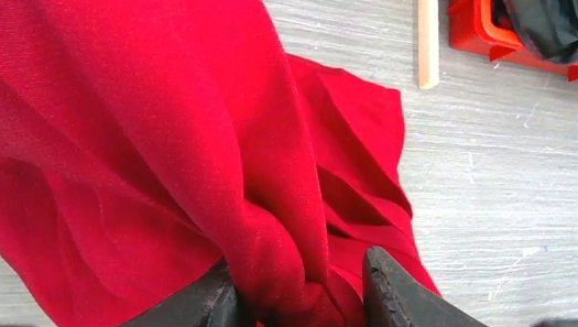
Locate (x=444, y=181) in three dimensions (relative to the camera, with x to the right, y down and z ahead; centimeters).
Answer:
(18.8, 2.1, 56.4)

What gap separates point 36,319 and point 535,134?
2.018ft

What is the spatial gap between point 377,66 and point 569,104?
31.7 centimetres

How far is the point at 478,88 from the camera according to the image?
60.4 centimetres

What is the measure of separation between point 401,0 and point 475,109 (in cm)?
16.3

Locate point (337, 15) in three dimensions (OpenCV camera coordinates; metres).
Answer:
(0.056, -0.165, 0.546)

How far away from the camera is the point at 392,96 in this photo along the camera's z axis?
52.5 cm

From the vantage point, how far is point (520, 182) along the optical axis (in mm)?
606

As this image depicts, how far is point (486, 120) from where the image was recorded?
1.972 ft

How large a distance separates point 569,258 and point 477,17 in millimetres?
353

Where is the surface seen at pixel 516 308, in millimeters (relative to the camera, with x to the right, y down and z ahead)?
(290, 184, 574)

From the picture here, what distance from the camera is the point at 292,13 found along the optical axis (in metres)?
0.526

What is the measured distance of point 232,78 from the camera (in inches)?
4.23

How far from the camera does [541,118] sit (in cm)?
63.7

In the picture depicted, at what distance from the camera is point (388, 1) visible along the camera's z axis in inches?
22.59

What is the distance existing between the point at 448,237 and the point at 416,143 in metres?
0.118

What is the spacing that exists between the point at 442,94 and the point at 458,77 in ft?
0.119

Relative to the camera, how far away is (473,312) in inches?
21.59
